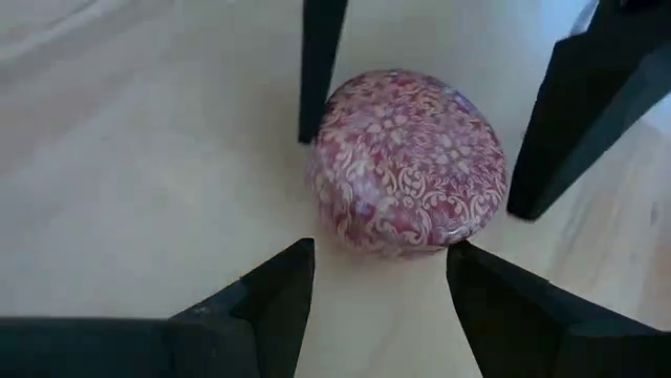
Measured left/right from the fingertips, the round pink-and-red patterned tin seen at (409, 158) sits 1 cm to the right.
